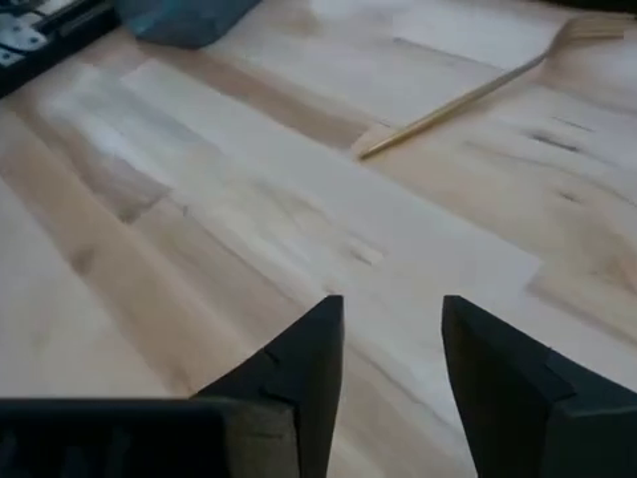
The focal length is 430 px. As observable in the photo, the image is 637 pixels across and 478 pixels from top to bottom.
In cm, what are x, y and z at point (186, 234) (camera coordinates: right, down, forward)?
(-8.7, -0.3, 29.5)

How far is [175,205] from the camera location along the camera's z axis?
31.5 cm

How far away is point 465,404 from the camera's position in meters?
0.087

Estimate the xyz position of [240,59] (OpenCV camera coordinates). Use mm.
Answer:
(-72, -169, 412)

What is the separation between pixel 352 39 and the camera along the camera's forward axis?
1.268 ft

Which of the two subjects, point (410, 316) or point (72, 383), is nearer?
point (410, 316)

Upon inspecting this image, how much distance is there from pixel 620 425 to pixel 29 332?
31.8cm

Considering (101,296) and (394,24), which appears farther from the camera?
(394,24)

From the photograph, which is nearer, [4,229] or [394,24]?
[4,229]

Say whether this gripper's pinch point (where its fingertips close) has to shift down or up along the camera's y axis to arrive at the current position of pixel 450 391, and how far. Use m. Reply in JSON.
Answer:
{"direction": "down", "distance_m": 0.051}

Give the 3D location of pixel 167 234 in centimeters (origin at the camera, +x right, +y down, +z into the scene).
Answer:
(-10.0, -0.3, 30.0)

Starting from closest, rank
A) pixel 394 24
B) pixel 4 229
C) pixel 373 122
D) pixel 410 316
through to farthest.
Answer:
pixel 410 316 → pixel 373 122 → pixel 4 229 → pixel 394 24

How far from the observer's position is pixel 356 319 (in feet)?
0.742

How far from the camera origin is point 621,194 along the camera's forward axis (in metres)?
0.226

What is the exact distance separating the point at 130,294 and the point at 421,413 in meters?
0.189

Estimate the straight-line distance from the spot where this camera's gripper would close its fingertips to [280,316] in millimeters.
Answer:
139

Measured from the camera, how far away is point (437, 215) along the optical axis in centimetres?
25.1

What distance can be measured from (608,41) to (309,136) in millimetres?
234

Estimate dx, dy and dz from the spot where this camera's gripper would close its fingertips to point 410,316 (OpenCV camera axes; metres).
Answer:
(0.028, 0.021, 0.111)

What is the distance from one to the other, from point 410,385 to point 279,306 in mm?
85

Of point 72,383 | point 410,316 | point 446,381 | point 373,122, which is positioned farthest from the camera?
point 373,122

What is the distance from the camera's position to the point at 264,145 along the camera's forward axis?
1.079 ft

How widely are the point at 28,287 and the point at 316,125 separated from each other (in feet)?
0.745

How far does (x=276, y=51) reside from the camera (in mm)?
405

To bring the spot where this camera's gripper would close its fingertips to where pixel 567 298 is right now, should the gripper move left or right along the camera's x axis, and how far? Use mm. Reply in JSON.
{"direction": "right", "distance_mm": 103}

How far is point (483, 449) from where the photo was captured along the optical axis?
0.079m

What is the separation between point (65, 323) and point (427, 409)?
0.223 metres
